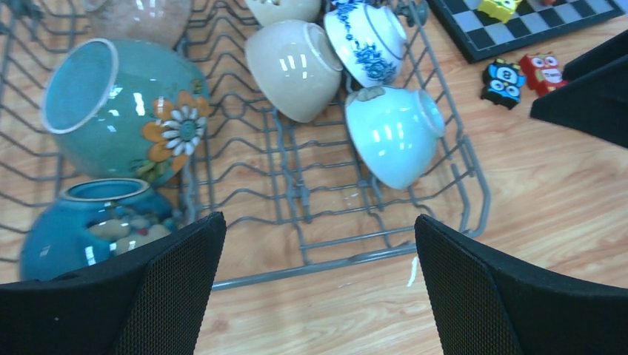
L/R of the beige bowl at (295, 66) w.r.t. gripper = Left.
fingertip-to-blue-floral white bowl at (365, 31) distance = 26.6 centimetres.
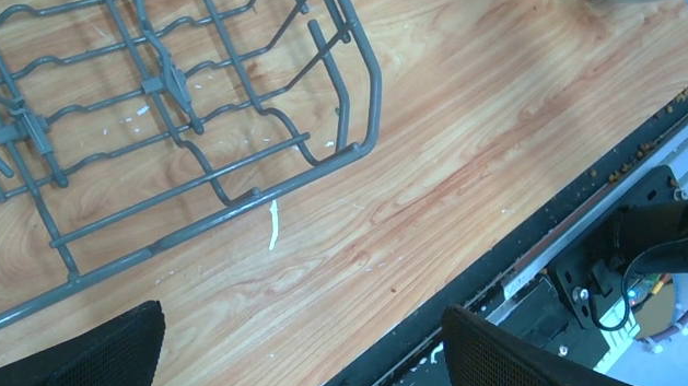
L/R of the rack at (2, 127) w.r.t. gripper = Left.
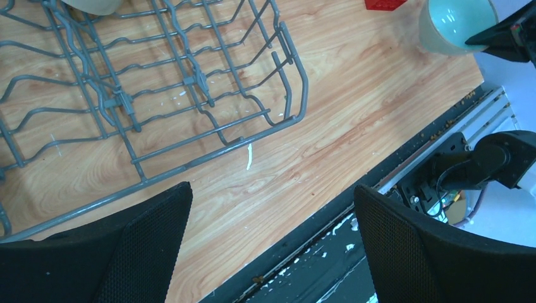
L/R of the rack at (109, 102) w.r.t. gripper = Left.
